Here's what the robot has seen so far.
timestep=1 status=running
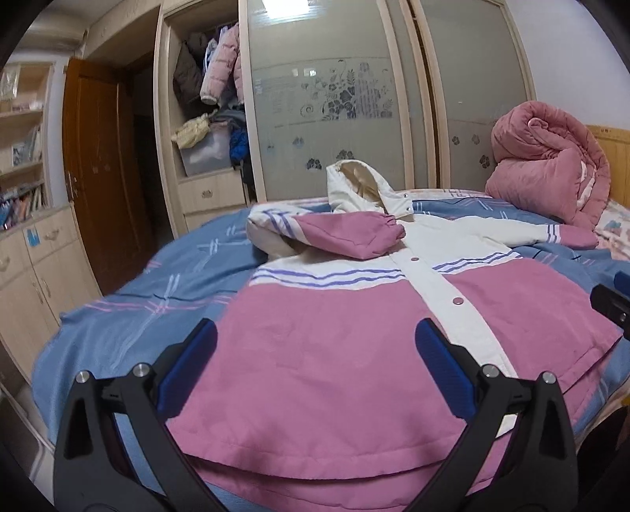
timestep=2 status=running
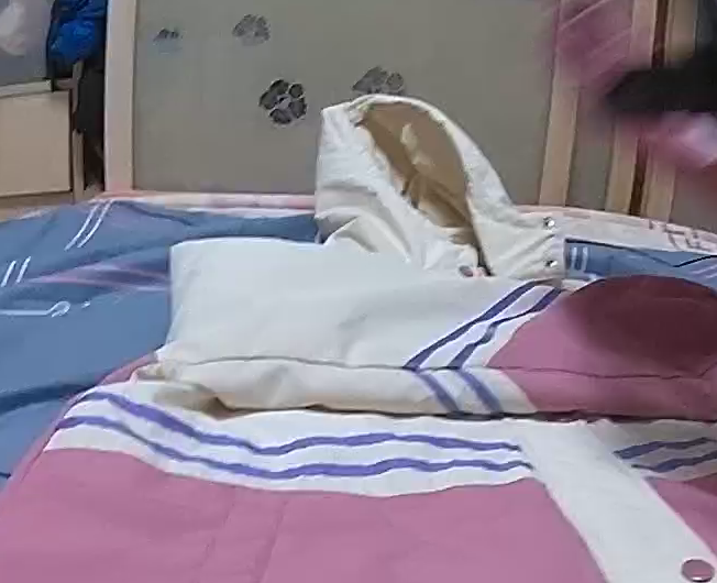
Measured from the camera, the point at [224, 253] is 0.502 m away.
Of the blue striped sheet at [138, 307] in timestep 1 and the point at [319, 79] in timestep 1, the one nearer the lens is the blue striped sheet at [138, 307] in timestep 1.
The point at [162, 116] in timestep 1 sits 1.060 m from the camera.
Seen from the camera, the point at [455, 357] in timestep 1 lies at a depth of 0.075 m.
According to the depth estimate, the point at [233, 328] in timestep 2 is 0.399 m from the camera.
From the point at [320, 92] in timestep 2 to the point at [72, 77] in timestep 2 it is 0.468 m.
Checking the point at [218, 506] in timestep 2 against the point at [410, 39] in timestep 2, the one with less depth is the point at [218, 506] in timestep 2.
